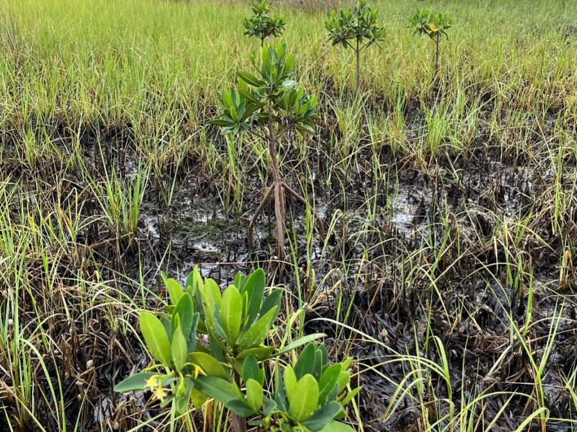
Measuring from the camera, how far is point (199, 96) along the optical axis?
11.0 feet

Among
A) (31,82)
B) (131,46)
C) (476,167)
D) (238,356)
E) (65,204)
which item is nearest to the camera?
(238,356)

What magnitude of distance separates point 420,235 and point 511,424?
91cm

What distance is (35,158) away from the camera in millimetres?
2488

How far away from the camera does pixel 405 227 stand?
6.76 feet

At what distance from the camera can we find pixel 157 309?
1486 millimetres

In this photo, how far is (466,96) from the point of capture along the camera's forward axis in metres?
3.48

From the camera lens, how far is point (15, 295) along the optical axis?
1.40 m

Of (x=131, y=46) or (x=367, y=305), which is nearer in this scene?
(x=367, y=305)

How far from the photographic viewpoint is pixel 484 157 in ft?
8.40

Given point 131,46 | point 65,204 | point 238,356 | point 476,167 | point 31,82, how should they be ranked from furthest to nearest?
point 131,46
point 31,82
point 476,167
point 65,204
point 238,356

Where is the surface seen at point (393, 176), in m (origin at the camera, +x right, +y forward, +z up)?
(0.54, 2.48, 0.20)

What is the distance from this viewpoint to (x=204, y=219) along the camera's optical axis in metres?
2.14

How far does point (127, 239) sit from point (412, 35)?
394 cm

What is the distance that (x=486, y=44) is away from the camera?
448 centimetres

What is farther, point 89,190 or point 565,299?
point 89,190

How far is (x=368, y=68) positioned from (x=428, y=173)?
182 centimetres

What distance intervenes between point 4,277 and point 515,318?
1.56 metres

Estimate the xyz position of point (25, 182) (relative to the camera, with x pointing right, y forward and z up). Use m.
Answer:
(-1.25, 2.33, 0.16)

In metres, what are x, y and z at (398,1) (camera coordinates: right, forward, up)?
(2.04, 8.97, 3.98)

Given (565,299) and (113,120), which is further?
(113,120)

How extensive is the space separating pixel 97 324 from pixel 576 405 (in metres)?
1.28

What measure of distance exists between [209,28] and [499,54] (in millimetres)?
2792
